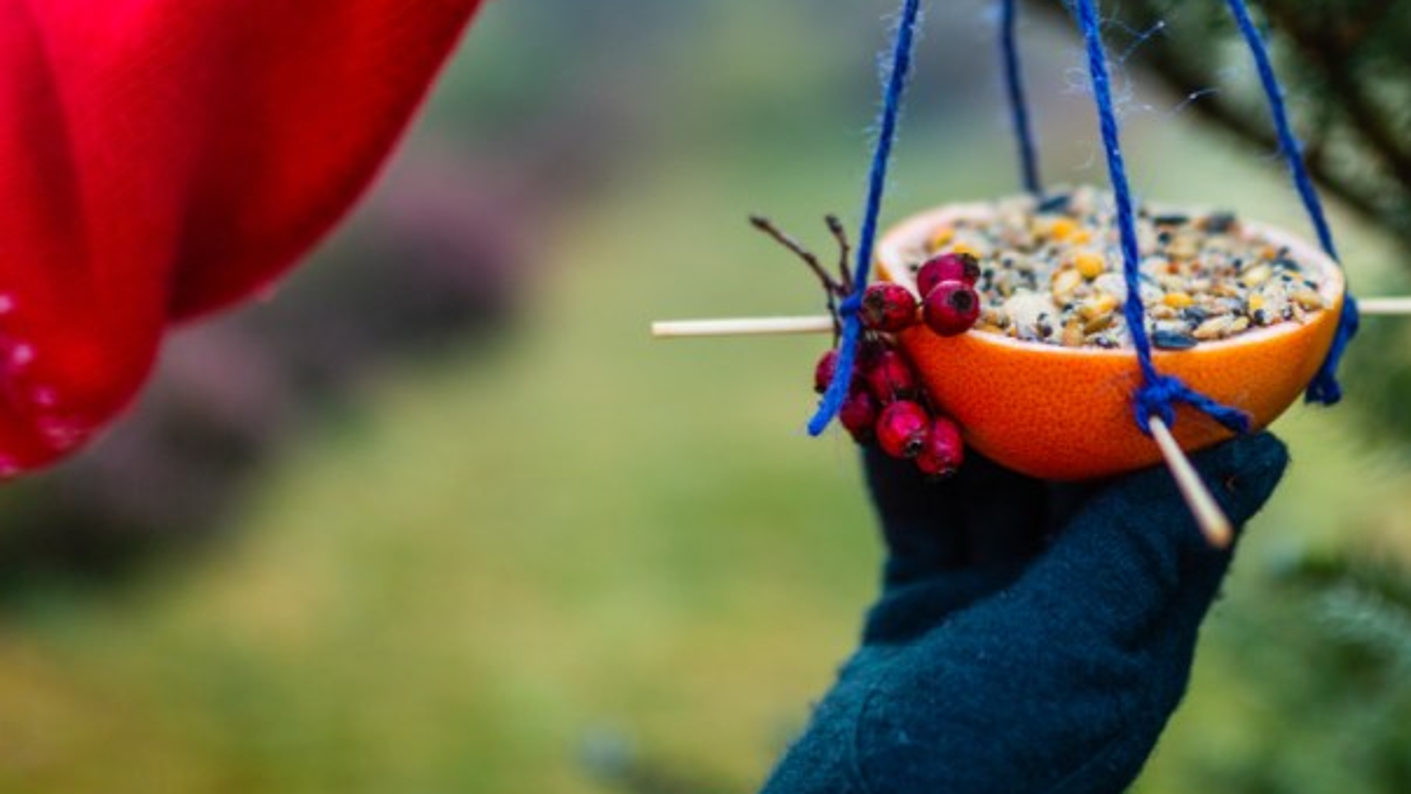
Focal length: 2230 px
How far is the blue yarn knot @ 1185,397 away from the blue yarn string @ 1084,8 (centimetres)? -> 7.5
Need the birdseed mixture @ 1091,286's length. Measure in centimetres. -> 8.5
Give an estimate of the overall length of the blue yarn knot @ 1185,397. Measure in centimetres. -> 2.2
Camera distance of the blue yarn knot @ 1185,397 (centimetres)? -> 41.6
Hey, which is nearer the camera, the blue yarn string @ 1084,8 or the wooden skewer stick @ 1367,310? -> blue yarn string
